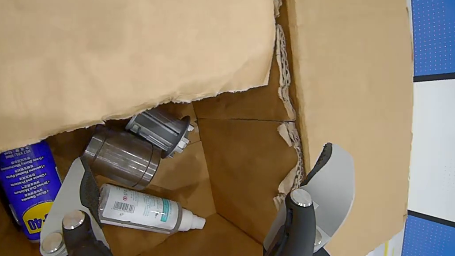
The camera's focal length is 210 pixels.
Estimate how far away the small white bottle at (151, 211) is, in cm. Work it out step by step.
Physical size ≈ 3.8 cm
Endpoints: (148, 231), (154, 196)
Apparent size = sqrt((154 - 148)^2 + (231 - 196)^2) = 36 px
Depth = focal length * physical size / apparent size = 210 * 3.8 / 36 = 22.2 cm
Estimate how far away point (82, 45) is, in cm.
9.4
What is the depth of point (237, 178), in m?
0.241
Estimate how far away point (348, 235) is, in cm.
17.9
